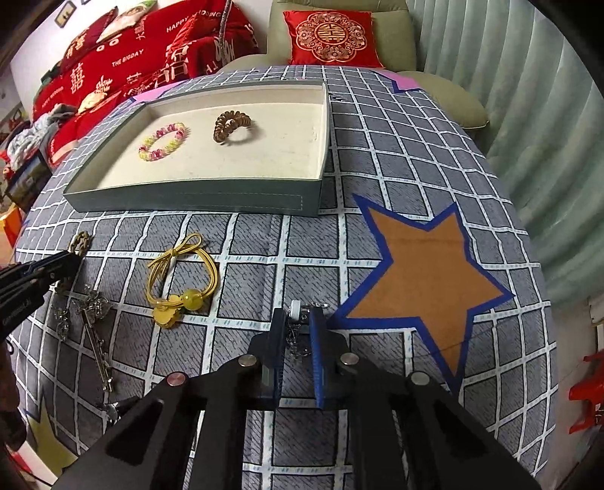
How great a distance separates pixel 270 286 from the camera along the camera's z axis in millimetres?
140

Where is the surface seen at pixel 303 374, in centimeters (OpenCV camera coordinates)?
(0.4, 6.3, 11.4)

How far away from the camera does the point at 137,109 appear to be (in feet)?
0.803

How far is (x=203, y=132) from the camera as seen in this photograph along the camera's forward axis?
231 mm

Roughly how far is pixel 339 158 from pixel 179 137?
184 millimetres

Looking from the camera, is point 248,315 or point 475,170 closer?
point 248,315

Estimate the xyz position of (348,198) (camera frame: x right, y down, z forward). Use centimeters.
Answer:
(4.1, -4.6, 17.3)

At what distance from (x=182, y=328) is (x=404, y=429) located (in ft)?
0.423

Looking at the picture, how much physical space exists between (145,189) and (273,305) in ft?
0.438

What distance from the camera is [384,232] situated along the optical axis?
6.22 inches

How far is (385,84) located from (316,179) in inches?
15.65

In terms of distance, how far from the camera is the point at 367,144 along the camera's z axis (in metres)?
0.214

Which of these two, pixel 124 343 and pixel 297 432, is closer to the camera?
pixel 297 432

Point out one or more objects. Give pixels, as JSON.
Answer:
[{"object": "yellow hair tie", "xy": [181, 279]}]

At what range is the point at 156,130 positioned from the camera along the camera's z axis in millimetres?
254

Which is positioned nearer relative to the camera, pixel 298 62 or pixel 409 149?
pixel 409 149

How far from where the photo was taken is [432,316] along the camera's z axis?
0.127 m

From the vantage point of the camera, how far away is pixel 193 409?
0.204ft
